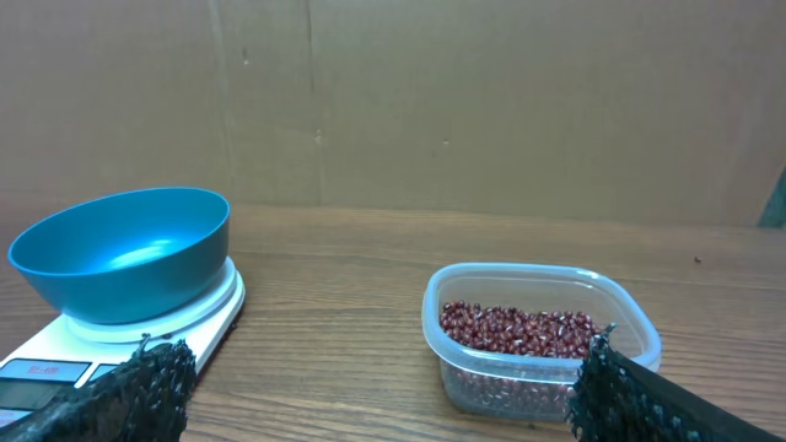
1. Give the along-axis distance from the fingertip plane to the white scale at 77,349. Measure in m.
0.174
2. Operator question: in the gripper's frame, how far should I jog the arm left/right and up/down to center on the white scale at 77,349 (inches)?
left by 10.0, then down by 6.2
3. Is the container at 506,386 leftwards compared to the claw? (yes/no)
no
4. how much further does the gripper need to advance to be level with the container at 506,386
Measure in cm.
12.0
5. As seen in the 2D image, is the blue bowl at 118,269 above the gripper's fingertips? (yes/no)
yes
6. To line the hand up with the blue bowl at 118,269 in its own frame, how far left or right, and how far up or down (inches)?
left by 7.7, then down by 3.1
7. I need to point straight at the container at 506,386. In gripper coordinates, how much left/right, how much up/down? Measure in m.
right by 0.076, then down by 0.137
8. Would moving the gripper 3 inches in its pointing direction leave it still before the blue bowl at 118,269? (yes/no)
yes
